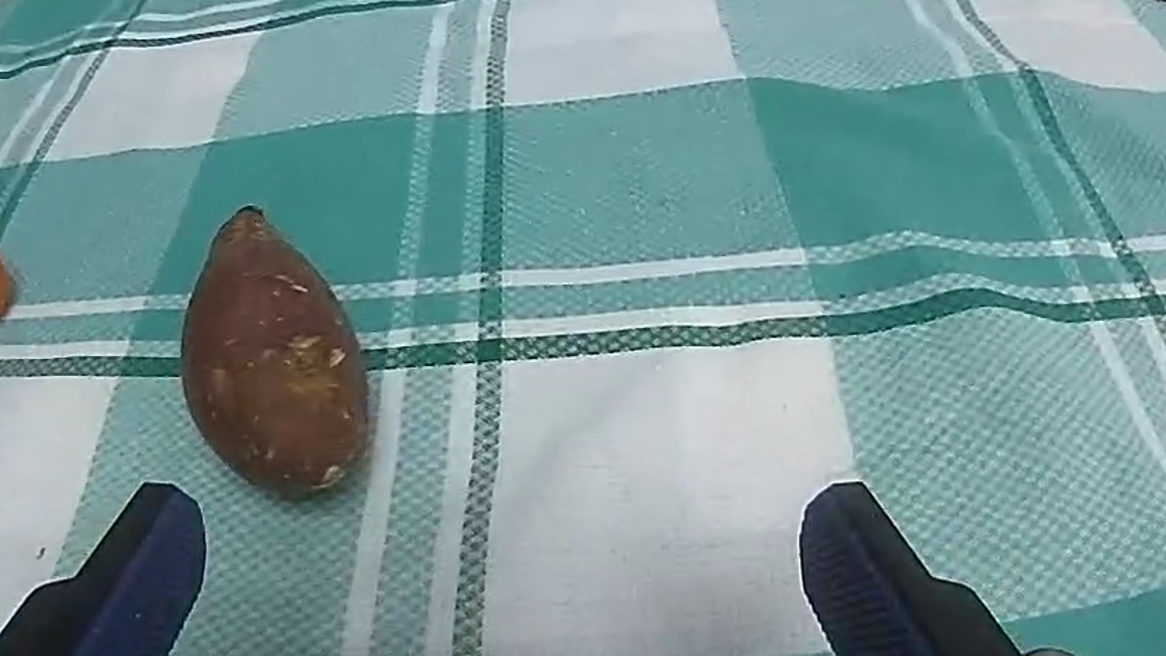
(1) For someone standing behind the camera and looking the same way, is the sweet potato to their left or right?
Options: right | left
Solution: left
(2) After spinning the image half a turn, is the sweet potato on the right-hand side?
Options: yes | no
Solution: yes
